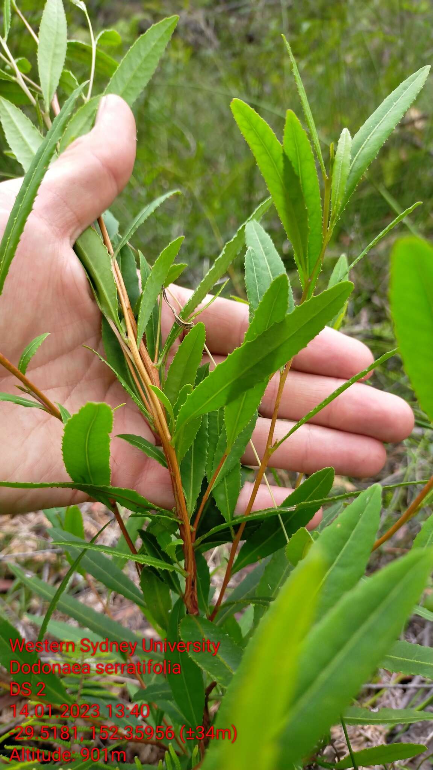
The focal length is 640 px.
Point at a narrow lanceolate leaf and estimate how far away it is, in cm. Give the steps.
Location: (277, 179)
Opposite edges: (240, 100), (306, 276)
Size in pixels = sqrt((306 - 240)^2 + (276 - 100)^2) = 188 px
True size ≈ 6.8 cm
Depth = focal length * true size / size in pixels = 640 * 6.8 / 188 = 23.1 cm
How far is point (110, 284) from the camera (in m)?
0.29
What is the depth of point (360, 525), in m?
0.20
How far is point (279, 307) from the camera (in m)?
0.21
